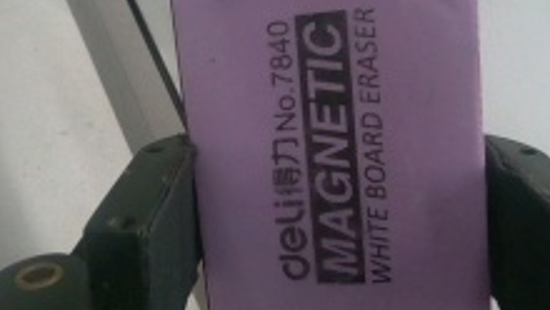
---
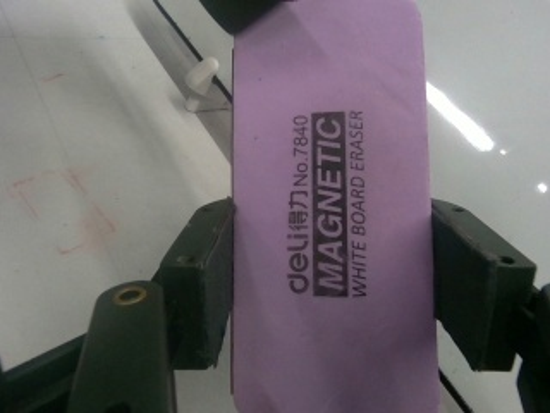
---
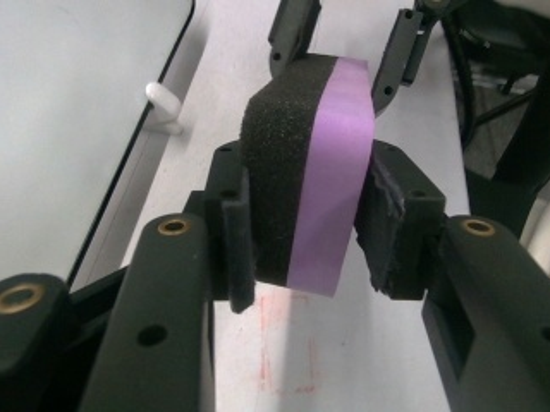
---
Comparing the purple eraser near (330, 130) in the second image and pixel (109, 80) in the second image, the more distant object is pixel (109, 80) in the second image.
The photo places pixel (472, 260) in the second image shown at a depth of 6.5 centimetres.
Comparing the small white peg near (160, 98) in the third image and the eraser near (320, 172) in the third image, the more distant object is the small white peg.
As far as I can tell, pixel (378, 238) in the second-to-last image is 8.0 centimetres from the camera.
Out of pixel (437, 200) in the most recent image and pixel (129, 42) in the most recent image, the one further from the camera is pixel (129, 42) in the most recent image.
